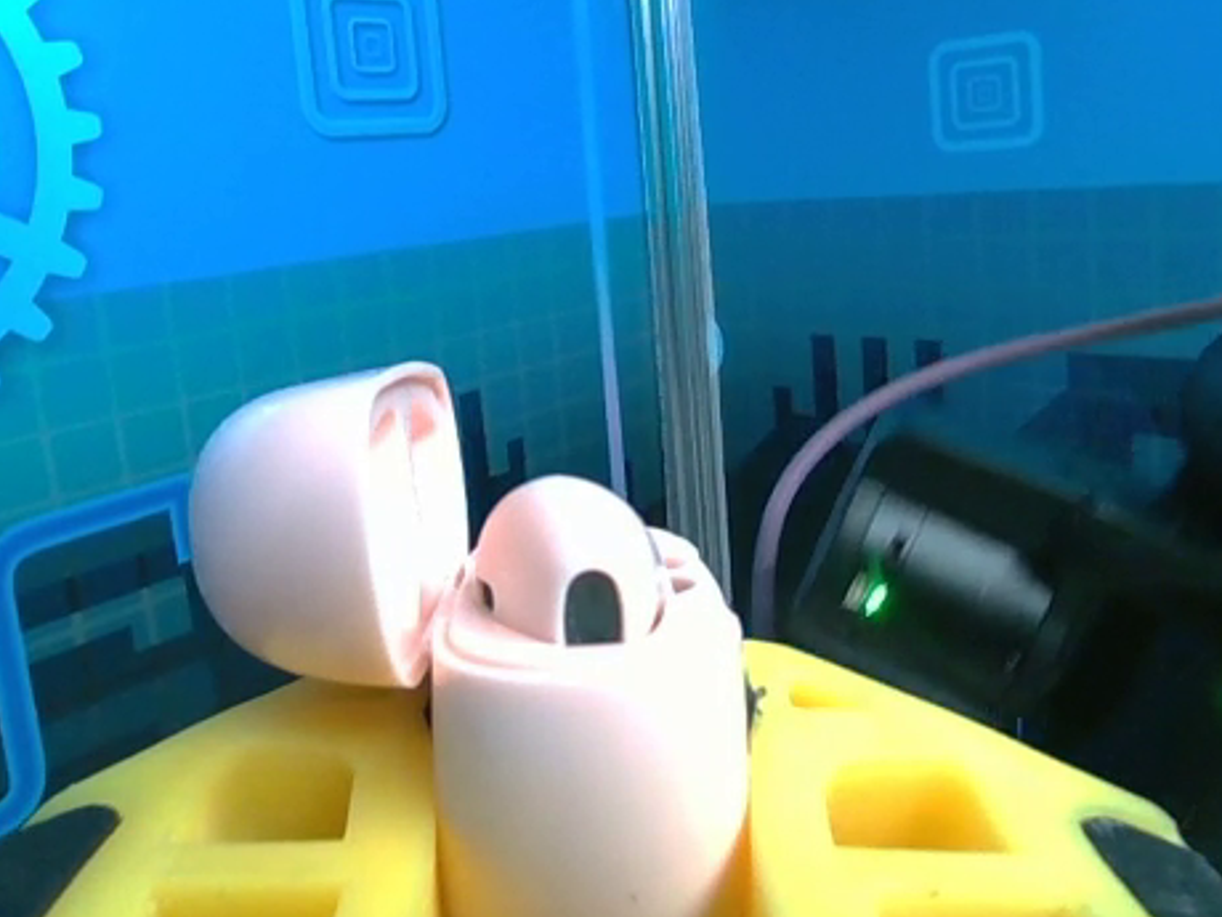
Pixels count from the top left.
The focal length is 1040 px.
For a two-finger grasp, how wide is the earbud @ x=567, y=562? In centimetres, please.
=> Roughly 1.4 centimetres.
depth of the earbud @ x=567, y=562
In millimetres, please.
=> Somewhere near 68 millimetres.
